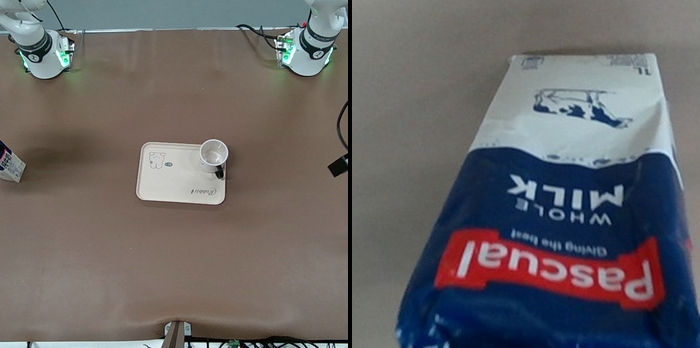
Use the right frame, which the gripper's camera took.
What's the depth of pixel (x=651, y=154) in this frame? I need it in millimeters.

172 mm

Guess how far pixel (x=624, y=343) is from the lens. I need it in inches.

4.2 in

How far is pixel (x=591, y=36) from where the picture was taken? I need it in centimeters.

26.6 cm

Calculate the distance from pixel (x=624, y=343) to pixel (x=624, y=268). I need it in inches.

1.0 in

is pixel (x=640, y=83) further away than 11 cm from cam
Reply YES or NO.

YES

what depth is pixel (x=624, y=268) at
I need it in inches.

5.0 in

